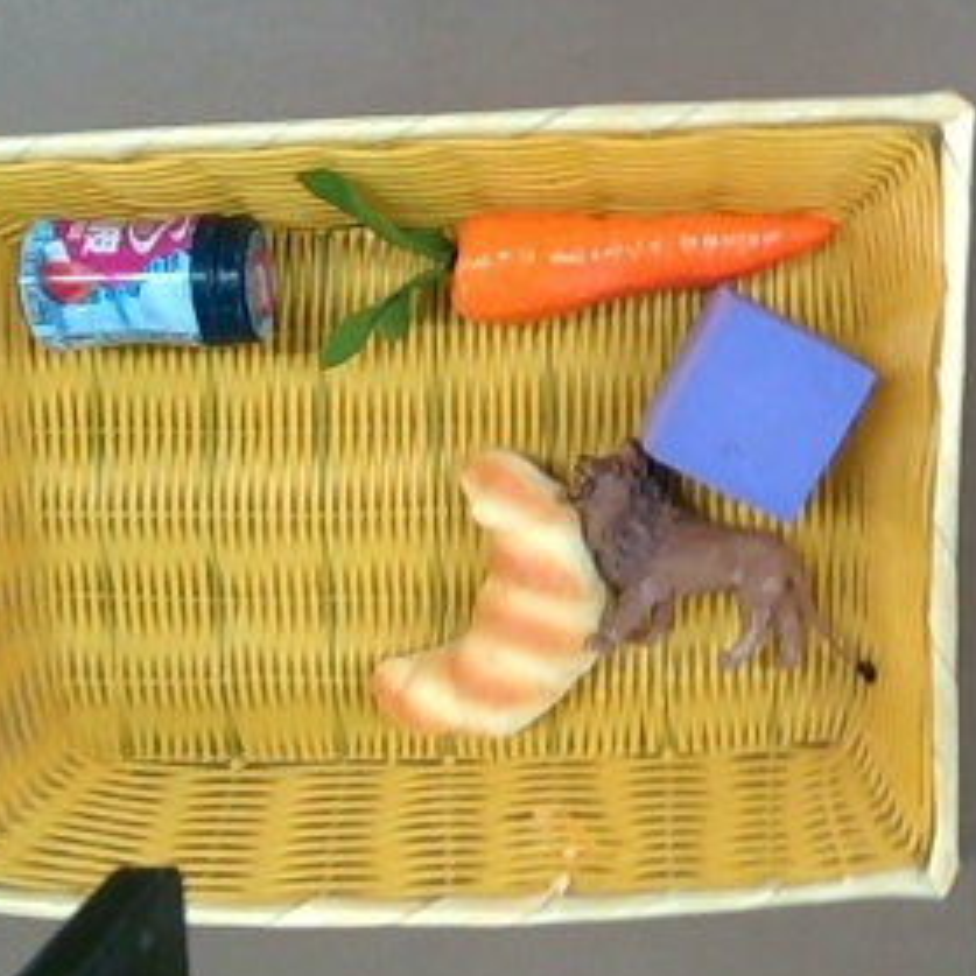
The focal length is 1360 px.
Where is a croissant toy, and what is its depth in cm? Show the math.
Pixel: (519, 655)
Endpoints: (458, 730), (562, 490)
Size in pixels = √((562 − 458)² + (730 − 490)²) = 262 px
Physical size ≈ 10.2 cm
Depth = focal length × physical size ÷ size in pixels = 1360 × 10.2 ÷ 262 = 52.9 cm
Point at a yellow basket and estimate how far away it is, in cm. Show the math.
Pixel: (155, 557)
Endpoints: (397, 121), (432, 921)
Size in pixels = √((432 − 397)² + (921 − 121)²) = 801 px
Physical size ≈ 29.1 cm
Depth = focal length × physical size ÷ size in pixels = 1360 × 29.1 ÷ 801 = 49.4 cm
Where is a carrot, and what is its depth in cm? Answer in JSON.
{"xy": [519, 267], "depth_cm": 49.3}
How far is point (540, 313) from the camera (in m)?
0.505
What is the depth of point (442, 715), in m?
0.524
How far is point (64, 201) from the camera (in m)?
0.482
